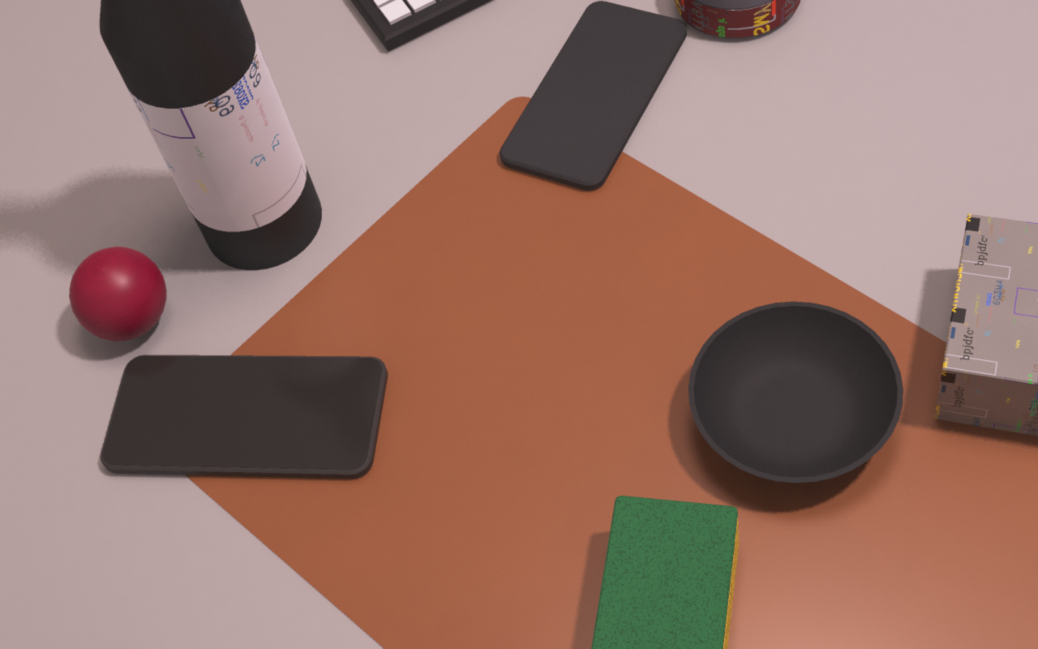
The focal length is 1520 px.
Of the phone near (594, 95) and the bowl near (795, 392), the shallower in depth is the bowl.
Seen from the camera, the surface at (624, 357) lies at a depth of 87.1 centimeters.
The distance between the lens and the ball near (117, 294) is 88.5 centimeters.
In camera coordinates, the surface at (602, 84) has a depth of 97.9 centimeters.
The surface at (109, 277) appears at a camera distance of 88.6 centimeters.
From the phone near (594, 95) to the ball near (117, 294) it is 32.3 centimeters.
